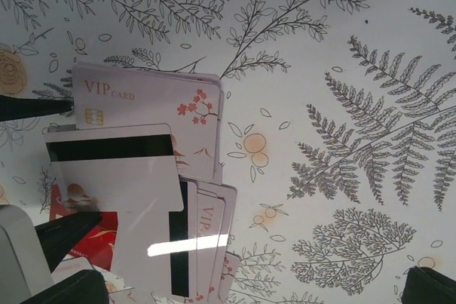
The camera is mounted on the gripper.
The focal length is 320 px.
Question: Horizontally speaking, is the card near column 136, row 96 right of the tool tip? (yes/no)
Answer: no

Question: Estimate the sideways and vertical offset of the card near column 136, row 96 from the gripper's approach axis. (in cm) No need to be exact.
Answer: Shift 7 centimetres left and 3 centimetres up.

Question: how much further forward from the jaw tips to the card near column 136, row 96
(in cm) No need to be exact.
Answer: 11 centimetres along the approach axis.

